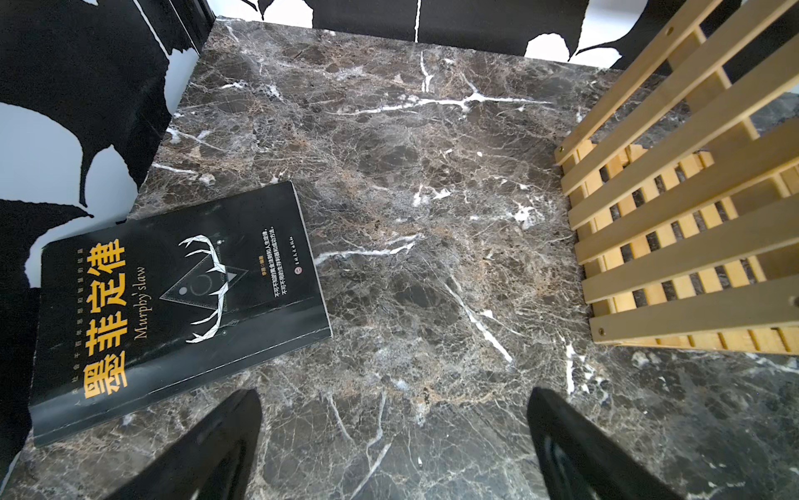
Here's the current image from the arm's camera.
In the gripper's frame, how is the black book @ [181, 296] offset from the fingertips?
left: 18 centimetres, down: 5 centimetres, forward: 13 centimetres
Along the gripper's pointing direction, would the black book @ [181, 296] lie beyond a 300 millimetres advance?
no
